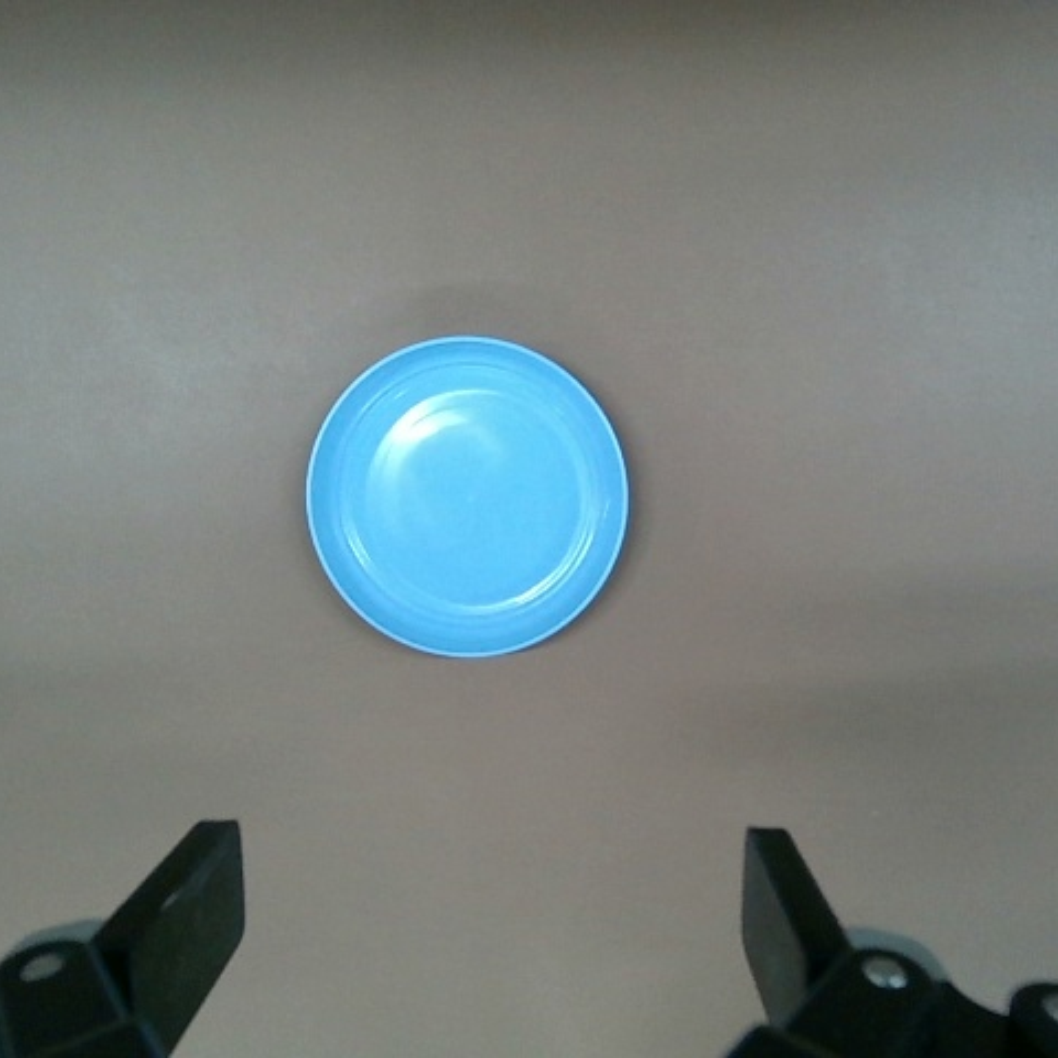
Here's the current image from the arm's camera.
> Do you know how wide the plate at (466, 479) is, in cm?
20.1 cm.
> What's the range from the camera to the plate at (466, 479), in cm?
54.3 cm.
